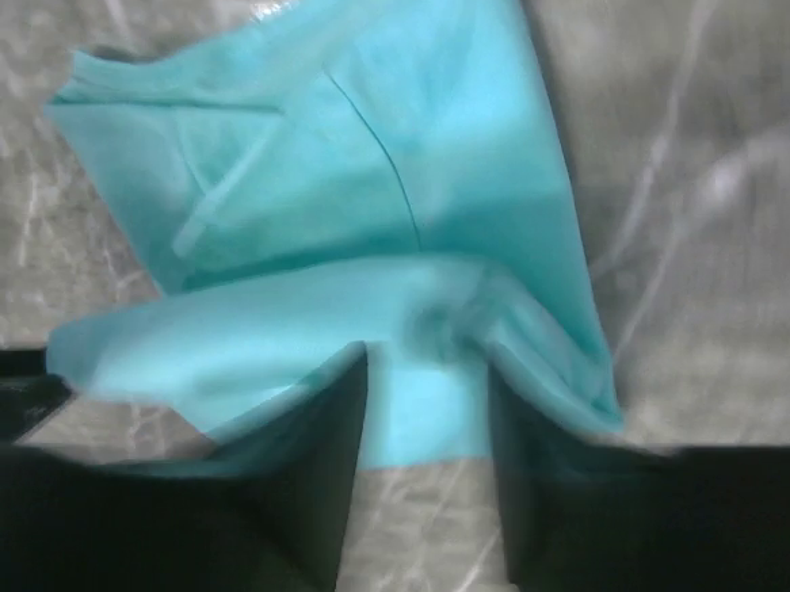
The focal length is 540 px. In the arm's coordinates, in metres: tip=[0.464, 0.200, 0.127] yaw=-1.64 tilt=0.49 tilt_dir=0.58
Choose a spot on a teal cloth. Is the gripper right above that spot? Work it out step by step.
Teal cloth: pixel (371, 121)
Spot straight below the gripper: (502, 230)
Error right in the image ≈ -0.058 m
Error up in the image ≈ 0.043 m
Image right, in the arm's axes = (cos(yaw), sin(yaw)) = (cos(-1.64), sin(-1.64)) = (-0.069, -0.998)
Image up, in the arm's axes = (-sin(yaw), cos(yaw)) = (0.998, -0.069)
Move = error right × image right + error up × image up = -0.058 × (-0.069, -0.998) + 0.043 × (0.998, -0.069) = (0.047, 0.055) m
New position = tip + move = (0.464, 0.200) + (0.047, 0.055) = (0.511, 0.255) m
Length of the move = √(0.047² + 0.055²) = 0.072 m
Lined up (within 0.02 m)? 0.072 ≥ 0.02, so no
